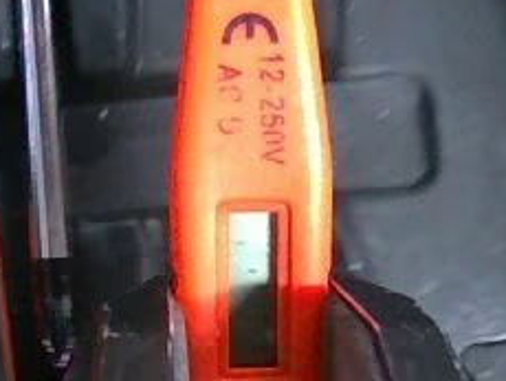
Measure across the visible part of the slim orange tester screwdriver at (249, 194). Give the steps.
Real span ~ 1.7 cm
Edges: (170, 194), (333, 194)
Span in pixels = 333 - 170 = 163 px
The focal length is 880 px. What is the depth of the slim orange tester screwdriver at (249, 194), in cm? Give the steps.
Distance from the camera = focal length * real span / span in pixels = 880 * 1.7 / 163 = 9.2 cm
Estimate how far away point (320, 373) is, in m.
0.09
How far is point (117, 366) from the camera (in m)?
0.08
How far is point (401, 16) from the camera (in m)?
0.14
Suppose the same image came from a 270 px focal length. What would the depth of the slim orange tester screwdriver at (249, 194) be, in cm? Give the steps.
Distance from the camera = focal length * real span / span in pixels = 270 * 1.7 / 163 = 2.8 cm
